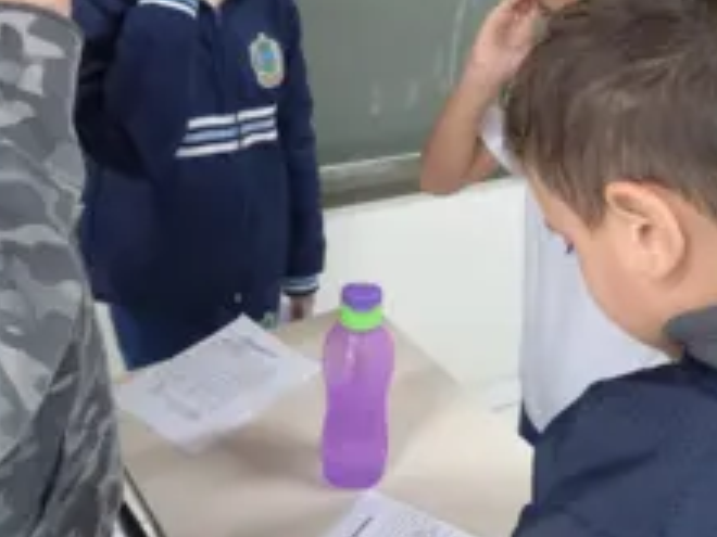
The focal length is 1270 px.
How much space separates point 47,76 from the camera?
0.37m

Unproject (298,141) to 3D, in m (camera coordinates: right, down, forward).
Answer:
(-0.10, -0.22, 2.19)

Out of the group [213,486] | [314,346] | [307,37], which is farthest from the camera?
[307,37]

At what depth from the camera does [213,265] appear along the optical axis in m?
2.08

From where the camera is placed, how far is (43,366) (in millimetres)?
399

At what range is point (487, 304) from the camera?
2862 millimetres

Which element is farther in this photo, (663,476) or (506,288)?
(506,288)

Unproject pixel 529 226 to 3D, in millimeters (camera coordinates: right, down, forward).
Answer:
(242, -60, 1790)

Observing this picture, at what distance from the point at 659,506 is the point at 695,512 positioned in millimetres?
23

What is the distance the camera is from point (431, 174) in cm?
201

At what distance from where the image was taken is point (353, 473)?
4.75ft

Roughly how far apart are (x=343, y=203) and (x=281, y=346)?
0.88 metres

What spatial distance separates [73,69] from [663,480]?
542 mm

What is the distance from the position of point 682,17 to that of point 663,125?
114mm

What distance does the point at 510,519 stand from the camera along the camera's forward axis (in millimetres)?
1397

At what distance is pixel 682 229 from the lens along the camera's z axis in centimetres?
97

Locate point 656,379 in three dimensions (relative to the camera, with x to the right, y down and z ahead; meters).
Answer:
(0.20, 0.07, 0.84)

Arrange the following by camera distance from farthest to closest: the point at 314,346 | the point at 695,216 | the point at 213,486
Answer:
the point at 314,346 → the point at 213,486 → the point at 695,216

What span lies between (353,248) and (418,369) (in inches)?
36.4

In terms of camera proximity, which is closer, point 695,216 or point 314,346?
point 695,216

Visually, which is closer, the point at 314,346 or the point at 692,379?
the point at 692,379

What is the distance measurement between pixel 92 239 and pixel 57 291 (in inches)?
65.5

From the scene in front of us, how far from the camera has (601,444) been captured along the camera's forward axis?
0.84 m
